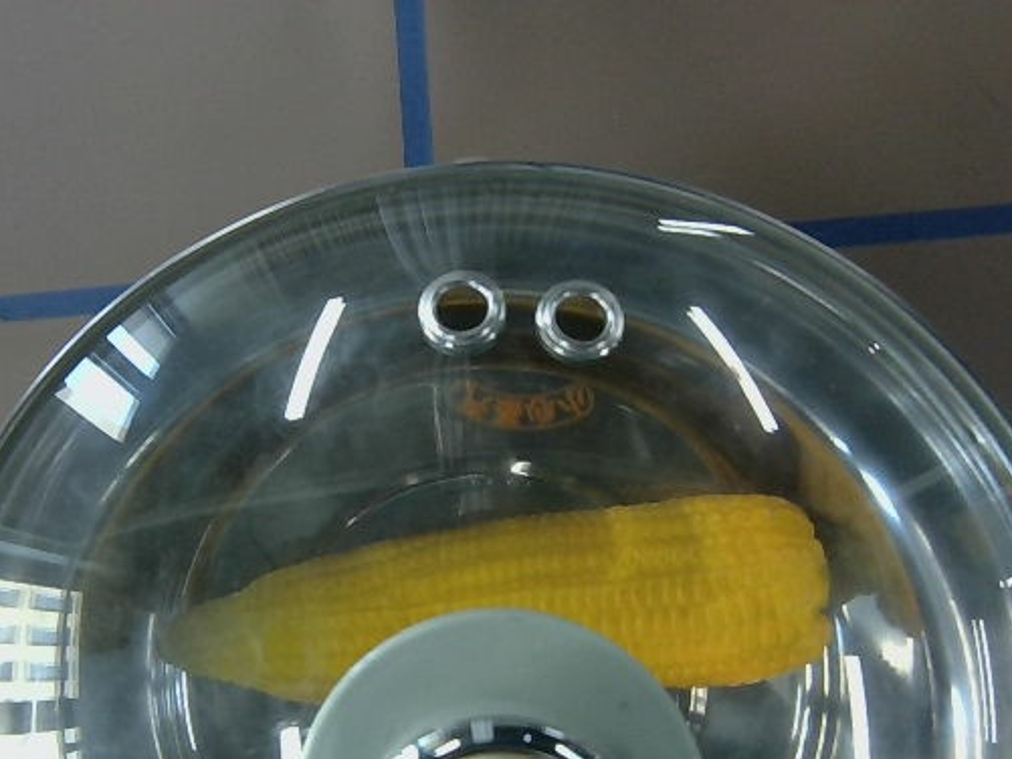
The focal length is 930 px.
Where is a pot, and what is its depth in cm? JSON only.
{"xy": [433, 352], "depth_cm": 24.1}
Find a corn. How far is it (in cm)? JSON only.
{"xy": [707, 586], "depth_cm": 23.1}
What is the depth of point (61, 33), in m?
0.341
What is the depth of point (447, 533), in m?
0.257
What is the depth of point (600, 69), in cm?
32.4
